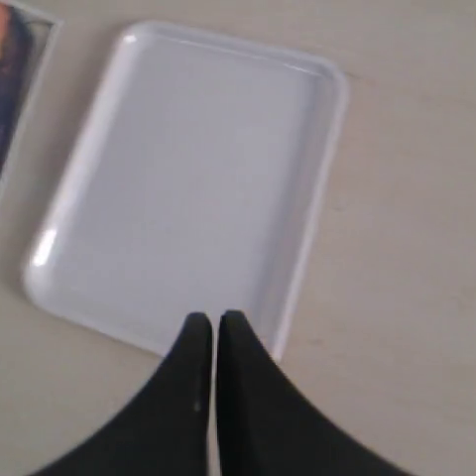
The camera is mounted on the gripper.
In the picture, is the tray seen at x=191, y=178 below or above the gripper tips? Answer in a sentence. In the picture, the tray seen at x=191, y=178 is above the gripper tips.
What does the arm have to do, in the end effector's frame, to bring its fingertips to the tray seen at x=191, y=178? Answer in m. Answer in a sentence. The hand-frame displacement from the fingertips to the tray seen at x=191, y=178 is 0.018 m left, 0.034 m down and 0.271 m forward.
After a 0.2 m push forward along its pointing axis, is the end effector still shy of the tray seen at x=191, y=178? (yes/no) yes
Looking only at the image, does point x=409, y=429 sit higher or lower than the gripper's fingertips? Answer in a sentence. In the image, point x=409, y=429 appears lower than the gripper's fingertips.
